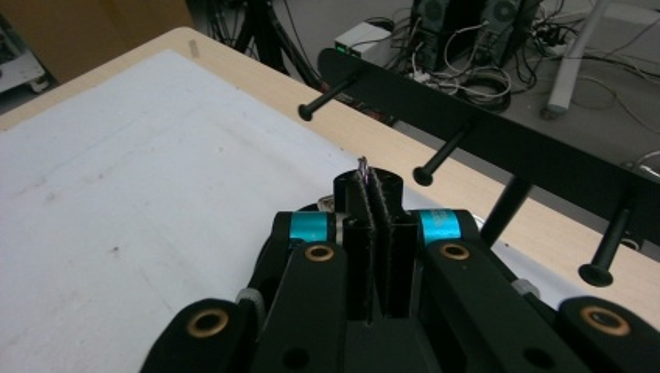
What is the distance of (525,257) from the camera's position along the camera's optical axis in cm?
31.0

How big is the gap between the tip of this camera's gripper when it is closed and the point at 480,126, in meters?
0.076

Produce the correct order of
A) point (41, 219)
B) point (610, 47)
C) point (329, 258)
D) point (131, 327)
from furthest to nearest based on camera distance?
point (610, 47)
point (41, 219)
point (131, 327)
point (329, 258)

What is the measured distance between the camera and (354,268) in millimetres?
82

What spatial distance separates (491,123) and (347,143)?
0.935 feet

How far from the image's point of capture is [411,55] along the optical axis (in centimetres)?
154.0

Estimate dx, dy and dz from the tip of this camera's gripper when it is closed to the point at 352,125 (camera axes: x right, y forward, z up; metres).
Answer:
(0.022, 0.334, 0.087)

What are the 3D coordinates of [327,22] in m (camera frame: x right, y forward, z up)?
(-0.010, 1.868, 0.907)

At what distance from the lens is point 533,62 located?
1.557m

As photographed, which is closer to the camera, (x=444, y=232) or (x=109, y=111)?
(x=444, y=232)

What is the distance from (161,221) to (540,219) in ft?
1.302

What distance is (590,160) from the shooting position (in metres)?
0.127

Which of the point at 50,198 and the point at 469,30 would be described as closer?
the point at 50,198

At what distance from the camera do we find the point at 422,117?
0.167 m

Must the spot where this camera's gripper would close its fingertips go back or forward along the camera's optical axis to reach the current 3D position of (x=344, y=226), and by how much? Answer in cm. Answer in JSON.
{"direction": "back", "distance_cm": 3.0}

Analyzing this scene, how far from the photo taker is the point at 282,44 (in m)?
1.371

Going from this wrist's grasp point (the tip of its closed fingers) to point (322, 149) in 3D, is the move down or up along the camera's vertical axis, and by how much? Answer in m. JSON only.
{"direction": "up", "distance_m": 0.049}

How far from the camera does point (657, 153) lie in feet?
3.961

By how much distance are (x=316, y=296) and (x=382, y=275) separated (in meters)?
0.032

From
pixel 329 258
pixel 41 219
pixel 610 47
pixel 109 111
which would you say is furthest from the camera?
pixel 610 47

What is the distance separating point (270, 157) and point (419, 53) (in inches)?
52.74

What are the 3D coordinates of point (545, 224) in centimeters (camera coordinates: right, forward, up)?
(22.2, 34.6, -4.0)

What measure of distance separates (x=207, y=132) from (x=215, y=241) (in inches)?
6.41

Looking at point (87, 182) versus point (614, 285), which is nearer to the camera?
point (614, 285)

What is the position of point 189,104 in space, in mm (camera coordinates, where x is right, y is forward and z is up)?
(-195, 469, 113)

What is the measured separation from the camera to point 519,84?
1470 millimetres

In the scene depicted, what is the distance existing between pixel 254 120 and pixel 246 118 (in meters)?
0.011
